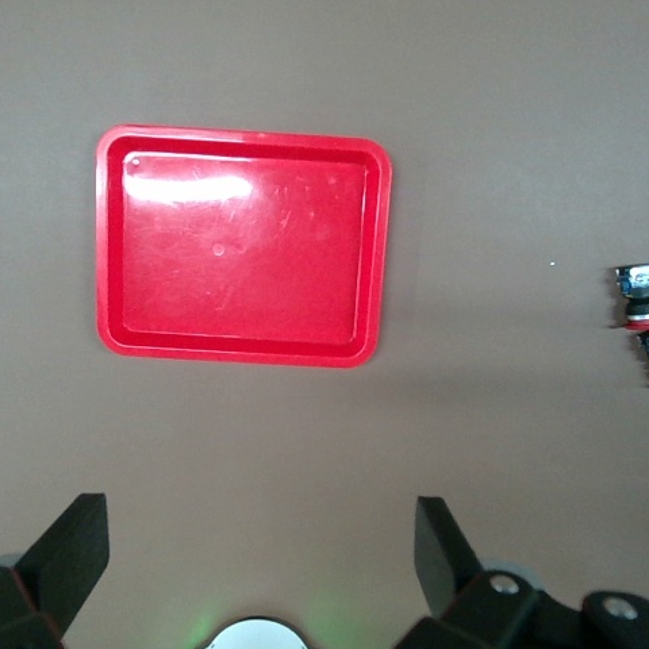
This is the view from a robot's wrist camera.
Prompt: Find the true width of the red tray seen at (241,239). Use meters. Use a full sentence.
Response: The estimated width of the red tray seen at (241,239) is 0.330 m.

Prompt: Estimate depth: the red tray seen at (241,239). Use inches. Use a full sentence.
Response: In camera coordinates, the red tray seen at (241,239) has a depth of 24.7 in.

